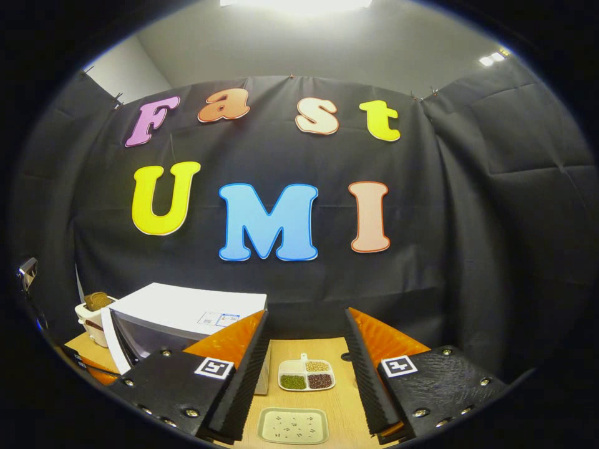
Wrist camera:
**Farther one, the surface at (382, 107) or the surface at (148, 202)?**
surface at (382, 107)

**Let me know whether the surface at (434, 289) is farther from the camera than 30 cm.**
Yes.

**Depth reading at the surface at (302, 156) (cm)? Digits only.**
62.8

